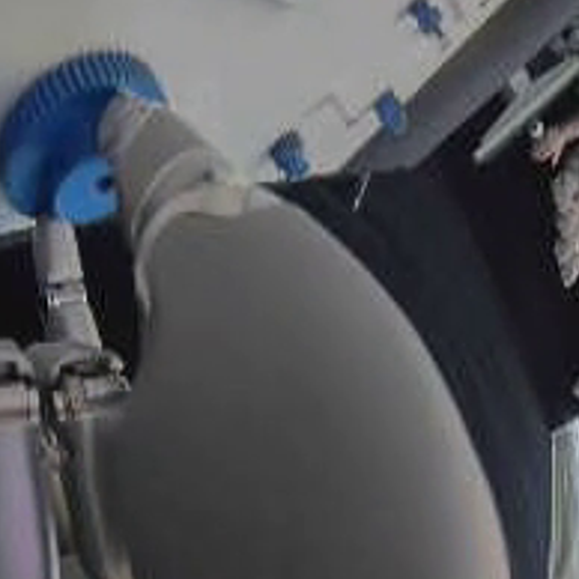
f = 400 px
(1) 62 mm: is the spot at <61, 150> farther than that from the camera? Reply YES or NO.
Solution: YES
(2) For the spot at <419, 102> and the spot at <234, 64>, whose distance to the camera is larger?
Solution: spot at <419, 102>
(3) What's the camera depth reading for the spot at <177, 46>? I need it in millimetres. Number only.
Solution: 124
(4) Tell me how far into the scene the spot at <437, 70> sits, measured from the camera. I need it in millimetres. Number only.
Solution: 338
